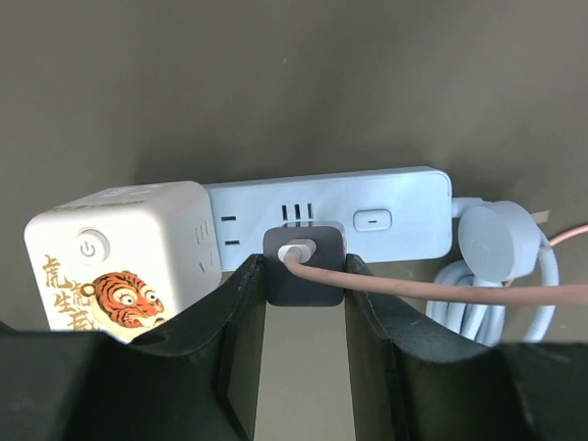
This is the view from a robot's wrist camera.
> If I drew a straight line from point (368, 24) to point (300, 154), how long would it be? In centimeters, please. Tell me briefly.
The distance of point (368, 24) from point (300, 154) is about 7 cm.
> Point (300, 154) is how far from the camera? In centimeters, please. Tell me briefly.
Point (300, 154) lies at roughly 21 cm from the camera.
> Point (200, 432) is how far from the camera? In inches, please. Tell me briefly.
The estimated depth of point (200, 432) from the camera is 3 in.
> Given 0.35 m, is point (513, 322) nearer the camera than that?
Yes
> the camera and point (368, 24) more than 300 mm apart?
No
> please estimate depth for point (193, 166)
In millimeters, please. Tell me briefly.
In camera coordinates, point (193, 166) has a depth of 221 mm.
